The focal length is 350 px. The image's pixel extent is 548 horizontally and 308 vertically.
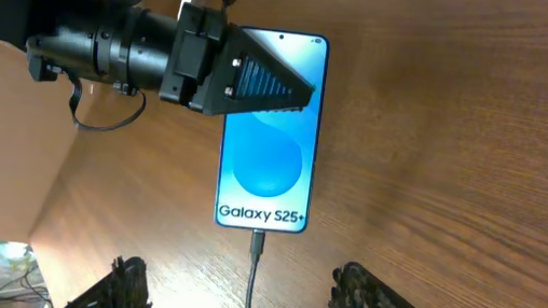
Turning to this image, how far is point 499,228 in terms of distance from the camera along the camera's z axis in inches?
9.70

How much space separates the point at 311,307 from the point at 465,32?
26.9cm

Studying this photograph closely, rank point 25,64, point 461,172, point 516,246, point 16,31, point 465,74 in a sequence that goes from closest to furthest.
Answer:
1. point 16,31
2. point 516,246
3. point 461,172
4. point 465,74
5. point 25,64

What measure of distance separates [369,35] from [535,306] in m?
0.265

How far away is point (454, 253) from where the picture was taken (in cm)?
25.7

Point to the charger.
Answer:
(256, 245)

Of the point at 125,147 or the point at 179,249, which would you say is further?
the point at 125,147

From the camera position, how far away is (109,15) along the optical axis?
0.227 meters

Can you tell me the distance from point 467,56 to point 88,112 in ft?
2.517

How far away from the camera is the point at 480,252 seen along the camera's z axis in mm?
248

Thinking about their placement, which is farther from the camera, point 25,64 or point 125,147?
point 25,64

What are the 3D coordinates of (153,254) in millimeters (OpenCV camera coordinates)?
(-163, 136, 463)

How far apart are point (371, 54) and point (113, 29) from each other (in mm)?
244

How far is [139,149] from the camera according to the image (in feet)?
1.908

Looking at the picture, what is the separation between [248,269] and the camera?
1.182 feet

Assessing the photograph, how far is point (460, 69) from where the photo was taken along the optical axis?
0.298 m

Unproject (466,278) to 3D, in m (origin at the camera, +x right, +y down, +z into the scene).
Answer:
(0.130, 0.084, 0.248)

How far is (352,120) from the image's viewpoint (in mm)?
345
